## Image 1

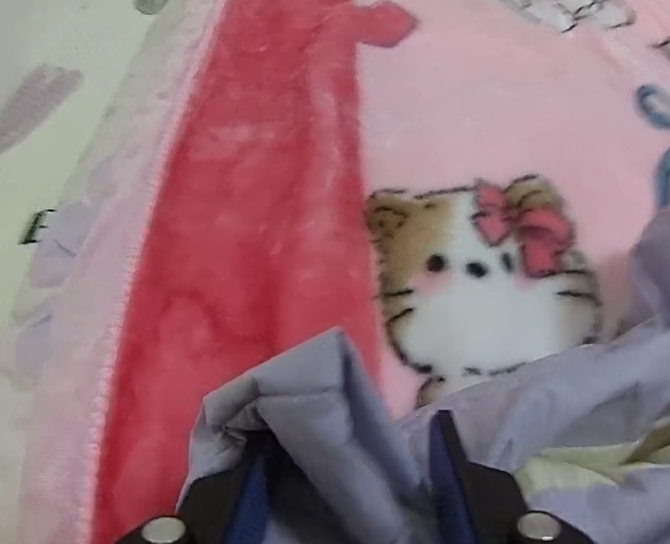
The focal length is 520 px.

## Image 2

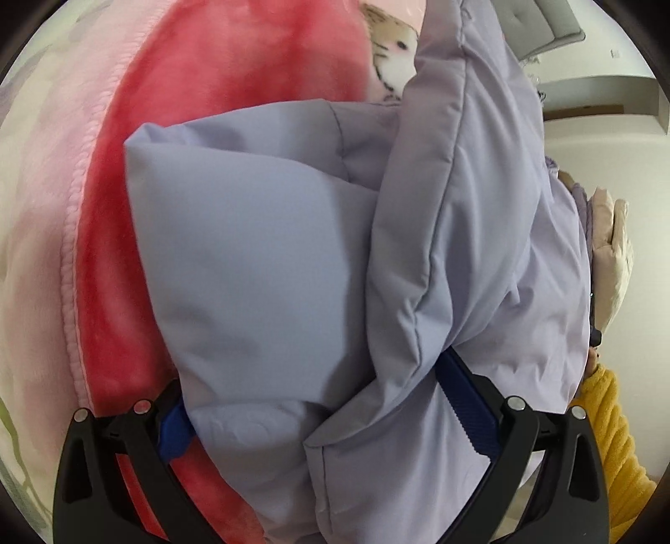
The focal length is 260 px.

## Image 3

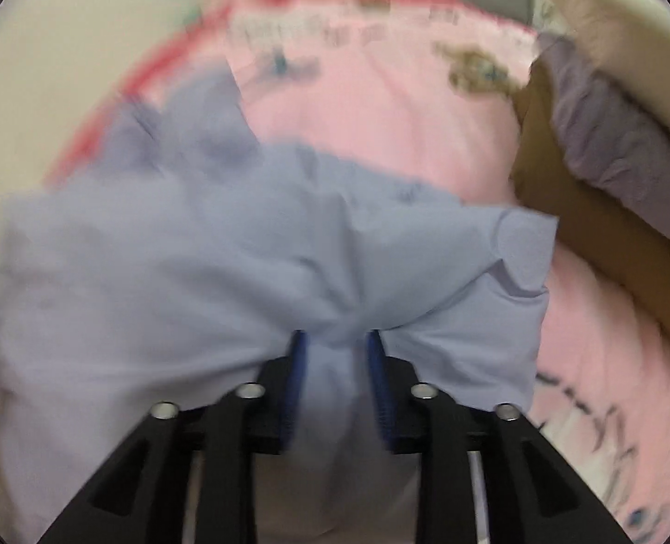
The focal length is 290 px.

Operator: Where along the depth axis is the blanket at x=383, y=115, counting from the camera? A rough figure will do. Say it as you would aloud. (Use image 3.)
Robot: Ten inches
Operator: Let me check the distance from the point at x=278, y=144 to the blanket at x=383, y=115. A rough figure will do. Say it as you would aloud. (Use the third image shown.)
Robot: Five inches
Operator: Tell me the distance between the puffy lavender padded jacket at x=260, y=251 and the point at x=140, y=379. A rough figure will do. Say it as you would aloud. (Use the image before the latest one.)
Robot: Three inches
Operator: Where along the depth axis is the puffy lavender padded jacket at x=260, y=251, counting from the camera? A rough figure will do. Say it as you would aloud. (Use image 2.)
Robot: Three inches
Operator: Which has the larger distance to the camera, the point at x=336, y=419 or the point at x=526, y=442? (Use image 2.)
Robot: The point at x=336, y=419
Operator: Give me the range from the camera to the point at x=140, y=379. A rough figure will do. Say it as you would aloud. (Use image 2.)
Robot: Three inches
